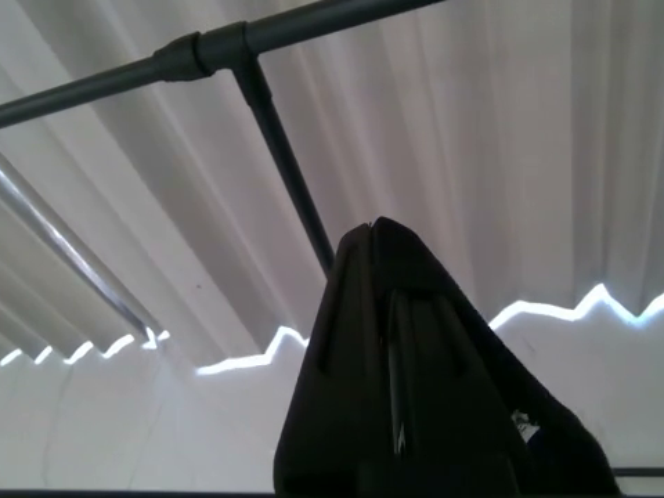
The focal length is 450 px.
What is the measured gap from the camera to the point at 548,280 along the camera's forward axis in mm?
1375

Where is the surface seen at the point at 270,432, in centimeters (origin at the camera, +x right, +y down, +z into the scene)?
(-18.1, 54.5, 134.2)

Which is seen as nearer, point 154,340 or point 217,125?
point 217,125

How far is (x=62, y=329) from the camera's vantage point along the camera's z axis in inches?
69.65

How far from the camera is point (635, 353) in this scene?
1.19 metres

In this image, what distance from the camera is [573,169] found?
1.10 m

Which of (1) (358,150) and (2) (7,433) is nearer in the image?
(1) (358,150)

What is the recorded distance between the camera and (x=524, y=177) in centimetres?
112.1

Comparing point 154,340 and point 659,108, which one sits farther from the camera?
point 154,340

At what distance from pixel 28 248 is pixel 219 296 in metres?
0.63

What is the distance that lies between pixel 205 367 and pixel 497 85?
4.149 feet

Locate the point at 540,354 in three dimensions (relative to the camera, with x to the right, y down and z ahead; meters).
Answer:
(0.587, 0.299, 1.265)

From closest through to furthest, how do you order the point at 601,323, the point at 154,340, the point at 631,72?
1. the point at 631,72
2. the point at 601,323
3. the point at 154,340

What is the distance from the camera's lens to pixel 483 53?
3.011 ft

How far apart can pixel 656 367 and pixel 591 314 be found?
20.7 cm

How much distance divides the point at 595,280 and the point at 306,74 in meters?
1.04

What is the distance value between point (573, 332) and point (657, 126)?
0.58m

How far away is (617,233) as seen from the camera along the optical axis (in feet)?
3.96

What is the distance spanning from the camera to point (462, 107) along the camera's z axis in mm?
1007

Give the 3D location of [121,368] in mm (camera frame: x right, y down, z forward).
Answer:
(-781, 445, 1683)

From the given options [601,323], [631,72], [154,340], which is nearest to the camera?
[631,72]

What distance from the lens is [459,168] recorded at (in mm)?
1114

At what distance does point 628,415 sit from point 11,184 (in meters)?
1.72
